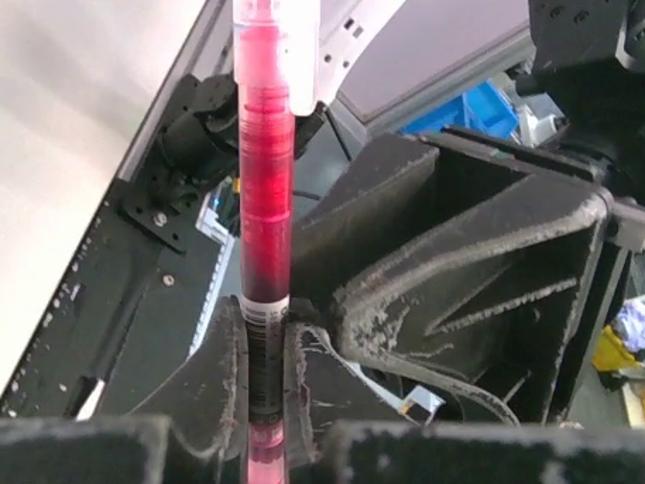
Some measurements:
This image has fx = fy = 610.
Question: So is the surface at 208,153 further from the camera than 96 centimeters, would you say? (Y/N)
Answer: N

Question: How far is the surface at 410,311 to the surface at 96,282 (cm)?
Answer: About 37.2 centimeters.

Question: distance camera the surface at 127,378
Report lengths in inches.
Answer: 17.5 inches or so.

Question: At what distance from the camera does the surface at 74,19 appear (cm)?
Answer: Looks like 53.7 centimeters.

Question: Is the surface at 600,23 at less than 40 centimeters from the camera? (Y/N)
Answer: Y

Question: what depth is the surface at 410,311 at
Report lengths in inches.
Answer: Roughly 5.5 inches.

